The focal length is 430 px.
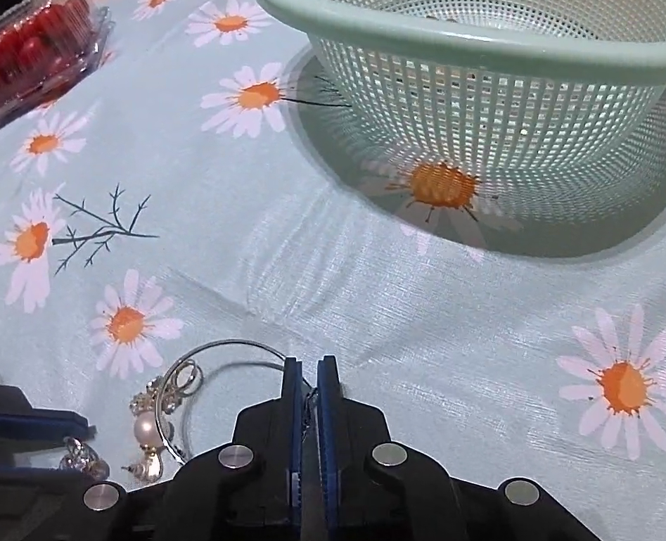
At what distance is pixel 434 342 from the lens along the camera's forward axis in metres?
0.132

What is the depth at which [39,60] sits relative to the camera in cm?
24.6

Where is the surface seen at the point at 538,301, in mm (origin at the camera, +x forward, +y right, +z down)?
(134, 69, 10)

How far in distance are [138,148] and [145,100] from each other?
1.72 inches

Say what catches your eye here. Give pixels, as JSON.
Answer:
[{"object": "green mesh basket", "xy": [484, 29]}]

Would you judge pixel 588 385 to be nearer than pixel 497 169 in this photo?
Yes

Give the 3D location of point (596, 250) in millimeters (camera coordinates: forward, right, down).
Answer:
(139, 98, -7)

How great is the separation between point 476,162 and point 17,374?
0.198 m

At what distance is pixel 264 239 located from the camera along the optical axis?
0.523 feet

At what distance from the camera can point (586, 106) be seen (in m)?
0.109

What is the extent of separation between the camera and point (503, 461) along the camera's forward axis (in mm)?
108

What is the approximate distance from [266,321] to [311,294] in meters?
0.018

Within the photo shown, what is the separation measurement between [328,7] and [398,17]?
0.023 m

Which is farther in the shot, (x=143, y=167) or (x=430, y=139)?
(x=143, y=167)

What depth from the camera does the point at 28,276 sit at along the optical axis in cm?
15.8

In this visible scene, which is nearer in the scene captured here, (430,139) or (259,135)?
(430,139)

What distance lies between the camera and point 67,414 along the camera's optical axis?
0.390 feet

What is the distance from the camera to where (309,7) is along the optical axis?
114mm
